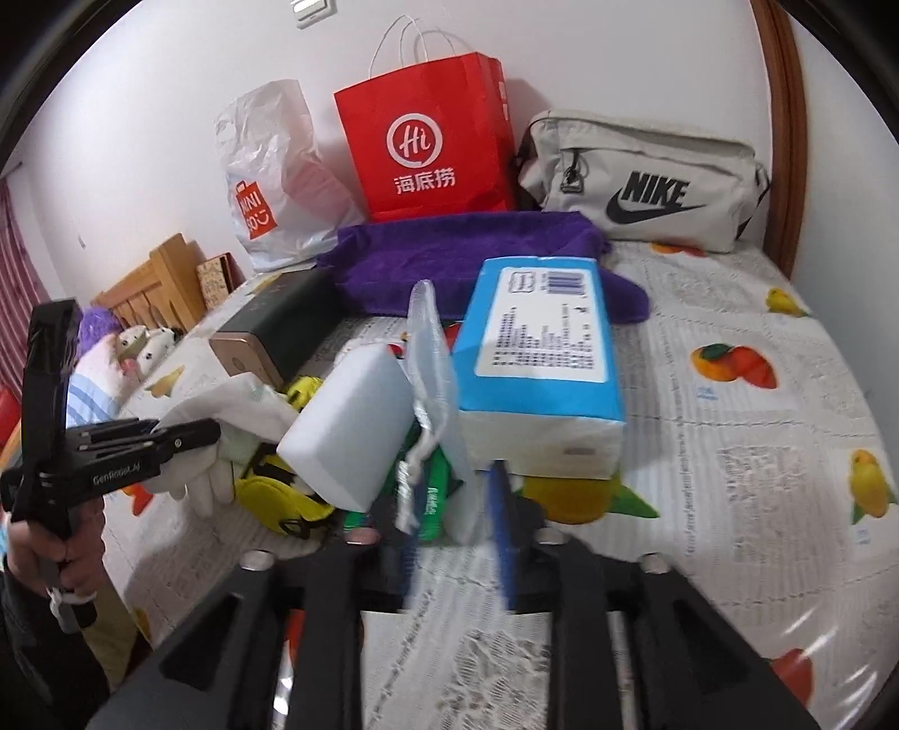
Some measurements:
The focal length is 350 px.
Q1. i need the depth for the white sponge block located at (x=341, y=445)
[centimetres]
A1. 13.9 cm or so.

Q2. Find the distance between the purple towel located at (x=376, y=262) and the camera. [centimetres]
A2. That's 45.1 cm.

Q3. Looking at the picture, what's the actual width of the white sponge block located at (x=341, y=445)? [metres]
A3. About 0.049 m across.

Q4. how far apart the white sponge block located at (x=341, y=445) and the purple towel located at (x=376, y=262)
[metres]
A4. Straight line: 0.371 m.

